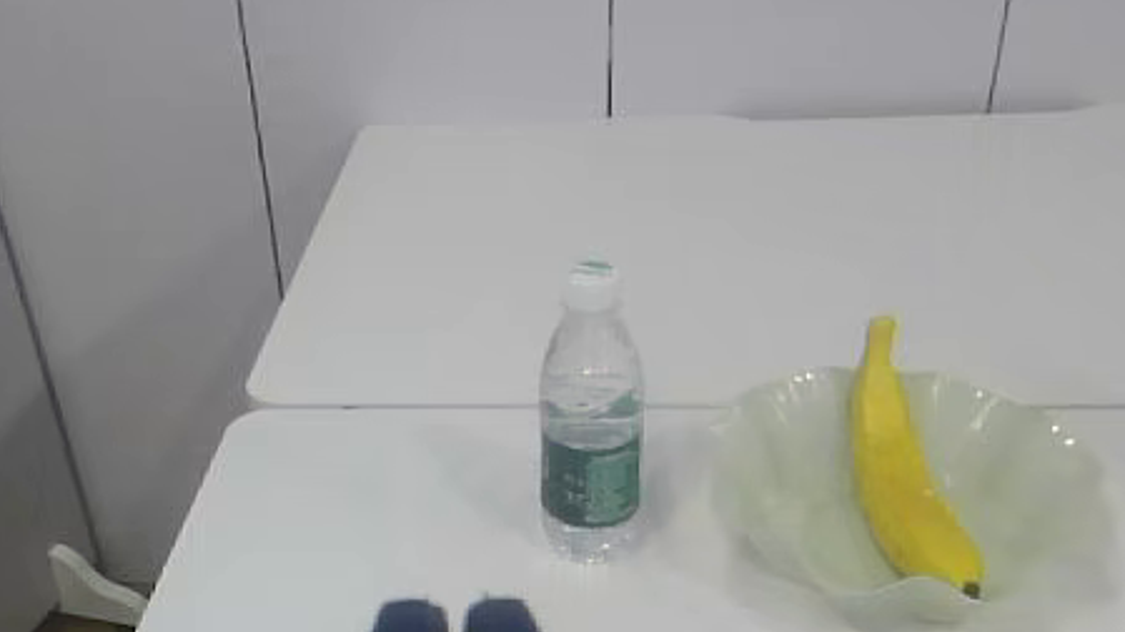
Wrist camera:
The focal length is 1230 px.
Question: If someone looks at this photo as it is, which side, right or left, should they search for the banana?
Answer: right

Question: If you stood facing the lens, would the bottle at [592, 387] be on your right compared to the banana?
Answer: yes

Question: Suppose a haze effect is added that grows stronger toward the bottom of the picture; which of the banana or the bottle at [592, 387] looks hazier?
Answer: the banana

